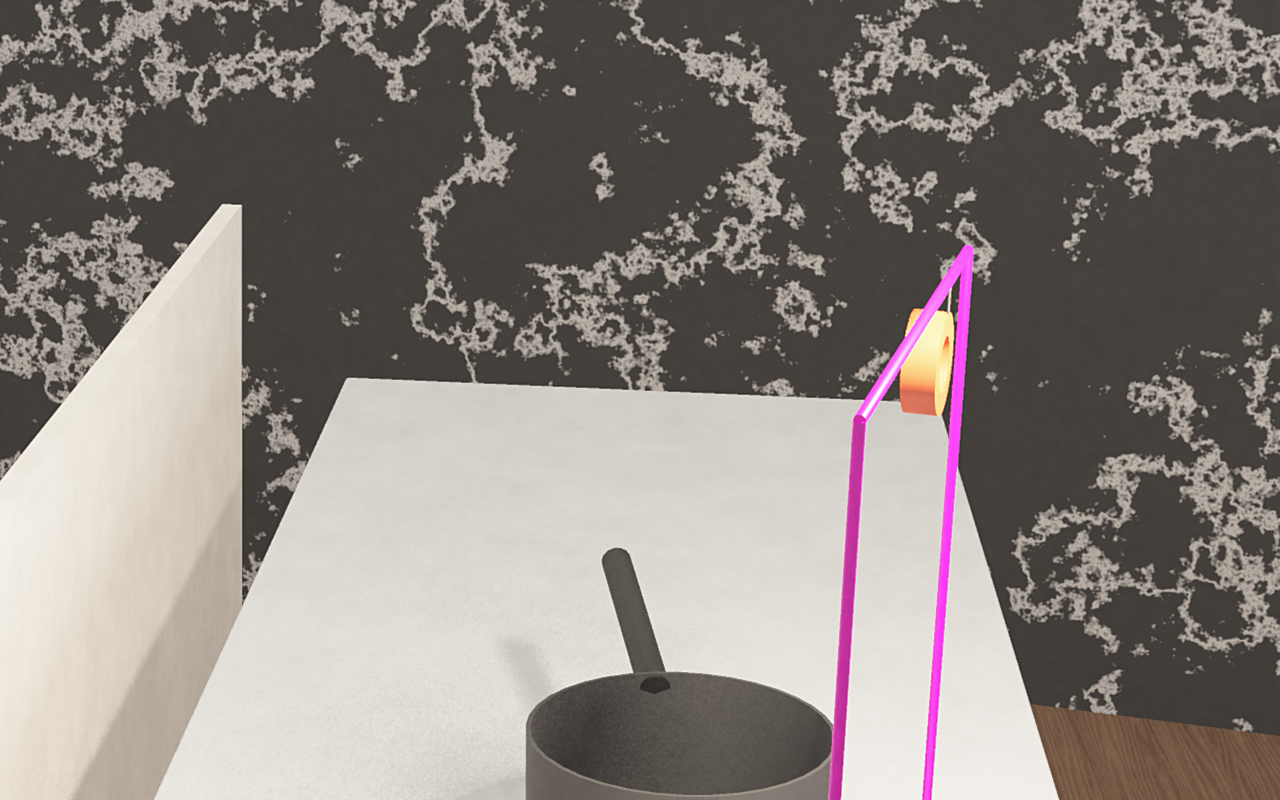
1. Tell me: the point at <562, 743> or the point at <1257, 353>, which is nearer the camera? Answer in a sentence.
The point at <562, 743> is the nearer one.
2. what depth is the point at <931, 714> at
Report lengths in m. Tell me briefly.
Roughly 1.60 m from the viewpoint.
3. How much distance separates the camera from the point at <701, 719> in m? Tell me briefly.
1.82 m.
